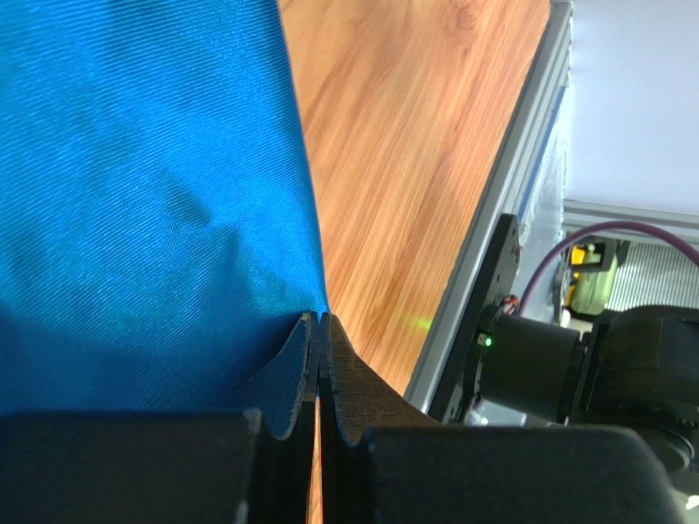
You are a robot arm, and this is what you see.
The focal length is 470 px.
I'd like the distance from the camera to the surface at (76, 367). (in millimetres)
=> Approximately 85mm.
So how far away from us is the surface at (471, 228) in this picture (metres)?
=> Approximately 0.311m.
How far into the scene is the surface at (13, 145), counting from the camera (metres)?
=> Approximately 0.069m.
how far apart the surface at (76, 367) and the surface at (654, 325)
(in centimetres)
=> Approximately 29.2cm.
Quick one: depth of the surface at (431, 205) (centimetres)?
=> Approximately 23.5cm.
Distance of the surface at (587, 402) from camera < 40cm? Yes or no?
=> Yes.
